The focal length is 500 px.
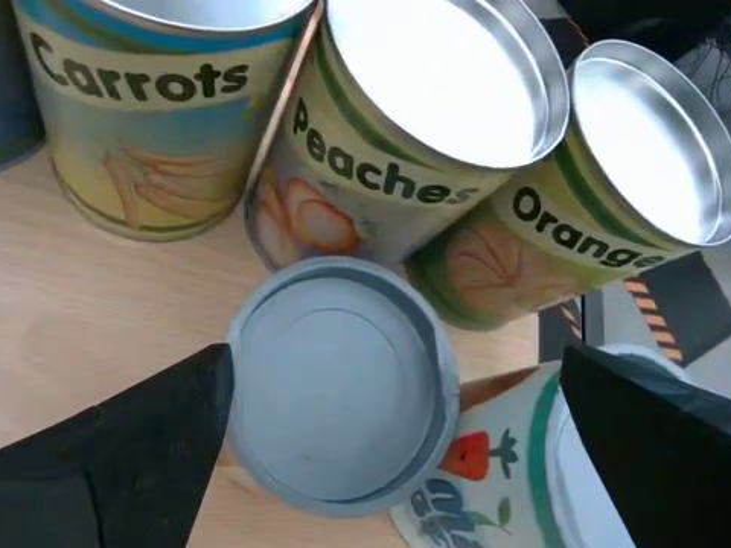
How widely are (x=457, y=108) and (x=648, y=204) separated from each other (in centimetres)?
6.1

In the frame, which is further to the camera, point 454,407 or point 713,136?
point 713,136

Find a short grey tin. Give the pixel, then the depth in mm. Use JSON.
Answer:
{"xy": [338, 373], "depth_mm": 128}

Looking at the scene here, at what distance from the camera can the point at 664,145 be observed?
0.505 ft

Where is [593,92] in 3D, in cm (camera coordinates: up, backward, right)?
(5.6, -15.3, 7.0)

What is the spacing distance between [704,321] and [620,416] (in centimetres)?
228.1

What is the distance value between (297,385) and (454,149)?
0.068 meters

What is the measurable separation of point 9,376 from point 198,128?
0.102 m

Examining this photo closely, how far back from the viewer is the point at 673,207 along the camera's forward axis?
0.142m

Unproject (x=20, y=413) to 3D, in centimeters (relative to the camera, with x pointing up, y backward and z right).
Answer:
(-4.3, -15.0, -10.7)

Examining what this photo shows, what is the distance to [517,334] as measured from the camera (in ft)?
0.763

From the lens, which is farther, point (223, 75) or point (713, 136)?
point (713, 136)

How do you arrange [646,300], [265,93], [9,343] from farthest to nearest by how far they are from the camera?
[646,300] → [9,343] → [265,93]

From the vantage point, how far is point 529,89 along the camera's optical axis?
13.7cm

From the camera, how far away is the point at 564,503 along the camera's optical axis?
108mm

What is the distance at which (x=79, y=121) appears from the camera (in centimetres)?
12.1

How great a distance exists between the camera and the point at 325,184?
13.8 cm

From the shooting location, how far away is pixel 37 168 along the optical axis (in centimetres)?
17.4
